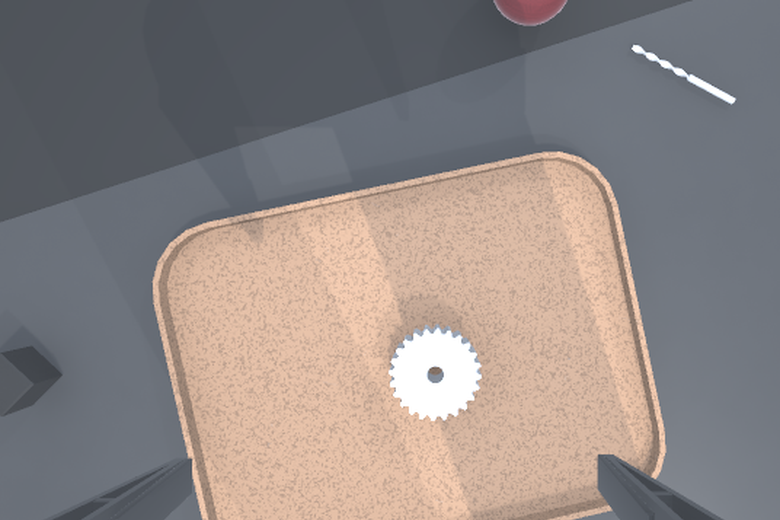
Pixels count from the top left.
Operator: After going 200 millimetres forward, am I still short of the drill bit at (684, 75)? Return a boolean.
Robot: false
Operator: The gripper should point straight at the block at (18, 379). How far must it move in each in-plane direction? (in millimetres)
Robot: left 184 / up 2
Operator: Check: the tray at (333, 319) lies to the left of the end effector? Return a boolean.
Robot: true
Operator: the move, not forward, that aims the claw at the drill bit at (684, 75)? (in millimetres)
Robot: right 140 / up 154
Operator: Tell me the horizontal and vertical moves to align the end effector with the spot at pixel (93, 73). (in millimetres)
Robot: left 163 / up 152
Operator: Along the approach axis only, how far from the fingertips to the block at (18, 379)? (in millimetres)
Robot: 111
